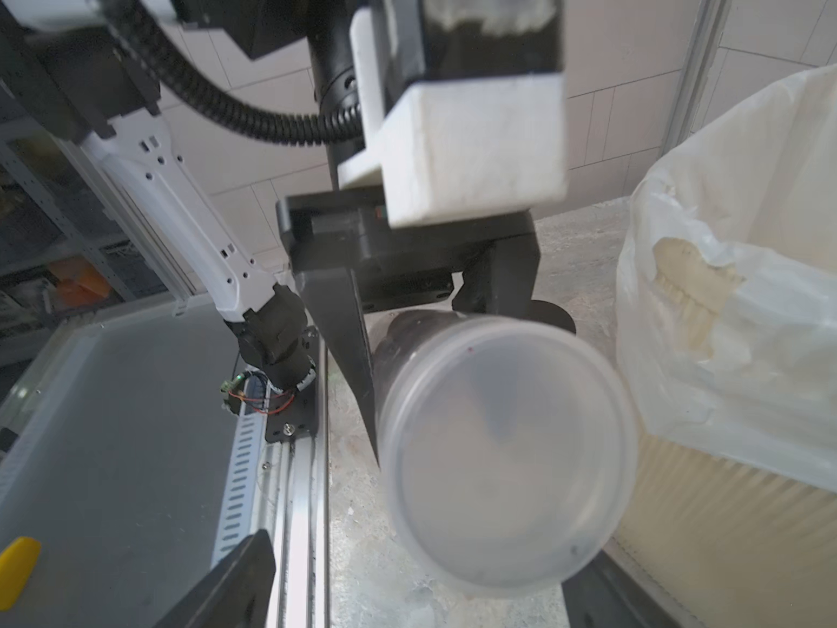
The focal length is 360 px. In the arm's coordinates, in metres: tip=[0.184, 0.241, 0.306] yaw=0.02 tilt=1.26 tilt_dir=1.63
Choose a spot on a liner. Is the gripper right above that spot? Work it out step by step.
Liner: at (810, 366)
Going straight down, the gripper lands at: (417, 552)
Error right in the image ≈ 0.126 m
Error up in the image ≈ 0.046 m
Image right, in the arm's axes = (cos(yaw), sin(yaw)) = (cos(0.02), sin(0.02)) = (1.000, 0.020)
Image up, in the arm's axes = (-sin(yaw), cos(yaw)) = (-0.020, 1.000)
Move = error right × image right + error up × image up = 0.126 × (1.000, 0.020) + 0.046 × (-0.020, 1.000) = (0.125, 0.049) m
New position = tip + move = (0.184, 0.241) + (0.125, 0.049) = (0.309, 0.290) m
Length of the move = √(0.125² + 0.049²) = 0.134 m
Lined up (within 0.02 m)? 0.134 ≥ 0.02, so no
